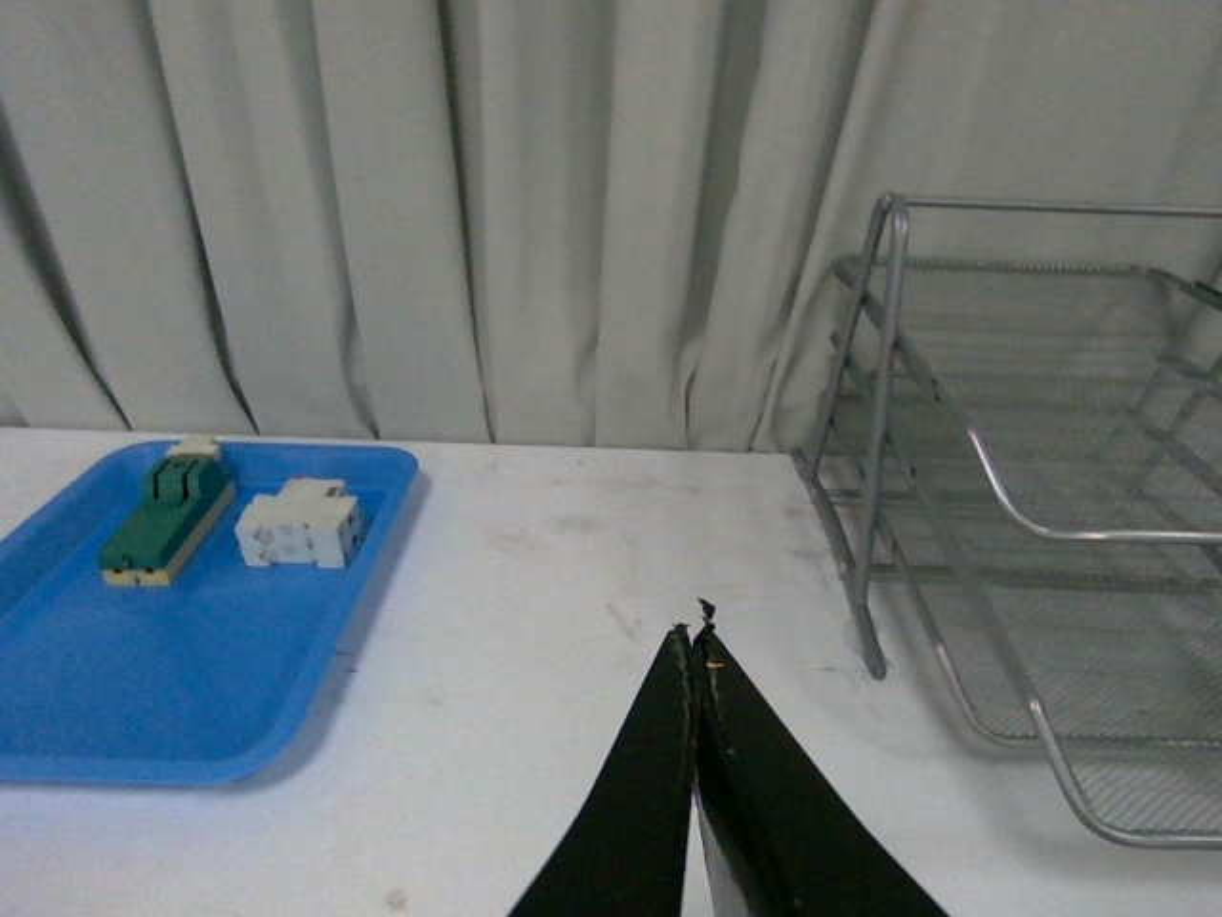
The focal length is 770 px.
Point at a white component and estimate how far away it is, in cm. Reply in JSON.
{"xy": [296, 528], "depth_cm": 54.3}
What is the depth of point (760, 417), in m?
0.698
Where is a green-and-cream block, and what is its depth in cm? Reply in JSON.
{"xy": [163, 526], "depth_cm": 55.1}
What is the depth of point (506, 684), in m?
0.471
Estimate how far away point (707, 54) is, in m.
0.511
